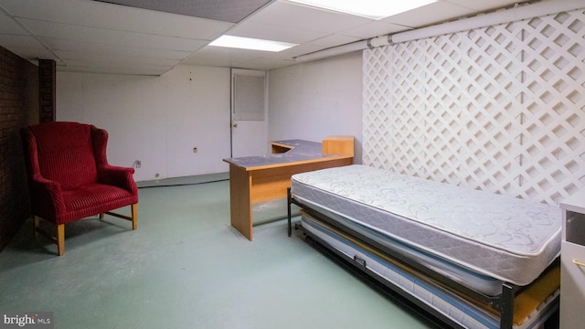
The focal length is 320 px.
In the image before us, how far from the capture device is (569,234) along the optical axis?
144cm

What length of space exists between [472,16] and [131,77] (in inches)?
187

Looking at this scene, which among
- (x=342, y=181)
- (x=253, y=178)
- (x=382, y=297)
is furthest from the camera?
(x=253, y=178)

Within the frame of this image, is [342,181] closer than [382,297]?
No

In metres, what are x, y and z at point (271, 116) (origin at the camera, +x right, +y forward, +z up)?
(-0.39, 6.09, 0.92)

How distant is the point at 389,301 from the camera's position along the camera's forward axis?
79.0 inches

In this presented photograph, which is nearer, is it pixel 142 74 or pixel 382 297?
pixel 382 297

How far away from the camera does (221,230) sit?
3.20m

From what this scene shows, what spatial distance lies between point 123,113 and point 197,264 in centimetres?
362

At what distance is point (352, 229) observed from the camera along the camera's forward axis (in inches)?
88.7

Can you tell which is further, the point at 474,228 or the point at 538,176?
the point at 538,176

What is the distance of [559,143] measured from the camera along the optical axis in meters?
2.06

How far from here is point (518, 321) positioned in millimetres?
1396

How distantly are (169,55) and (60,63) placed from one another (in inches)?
61.9

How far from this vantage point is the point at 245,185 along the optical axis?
296 cm

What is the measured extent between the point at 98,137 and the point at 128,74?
2019 mm

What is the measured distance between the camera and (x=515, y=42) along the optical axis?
2221 millimetres

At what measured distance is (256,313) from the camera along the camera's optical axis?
189 cm

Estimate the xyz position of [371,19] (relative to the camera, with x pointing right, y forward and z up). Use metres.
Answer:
(0.65, 2.63, 1.20)

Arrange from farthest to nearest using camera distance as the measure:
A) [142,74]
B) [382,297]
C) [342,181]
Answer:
[142,74] → [342,181] → [382,297]

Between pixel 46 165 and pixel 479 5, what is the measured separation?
3.89 meters

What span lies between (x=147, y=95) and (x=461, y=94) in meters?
4.63

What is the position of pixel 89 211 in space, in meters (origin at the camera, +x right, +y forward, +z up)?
(-1.77, 2.77, -0.41)
